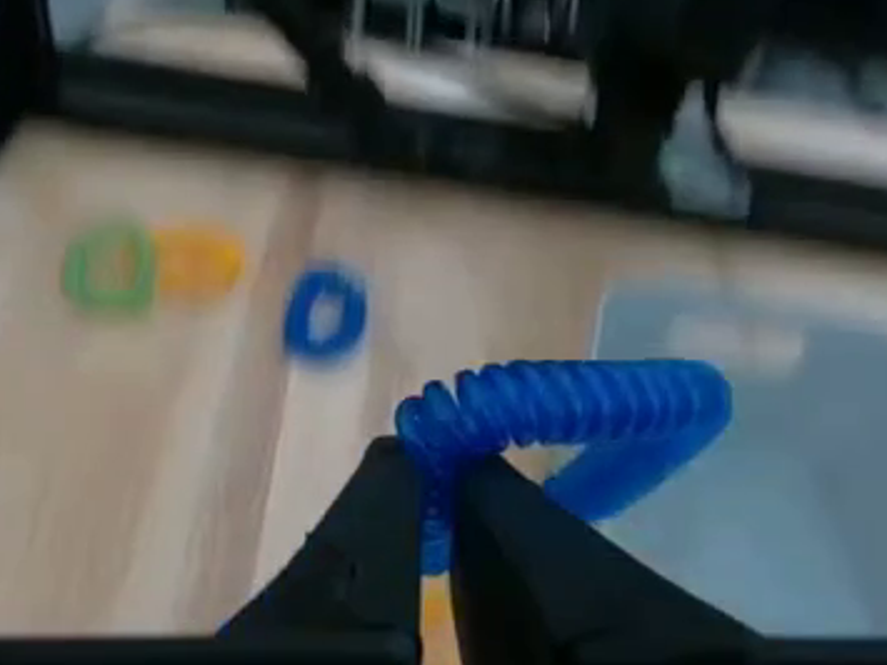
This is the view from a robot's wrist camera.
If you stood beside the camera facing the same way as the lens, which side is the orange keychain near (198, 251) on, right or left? left
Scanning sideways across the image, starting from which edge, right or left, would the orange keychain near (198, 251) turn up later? right
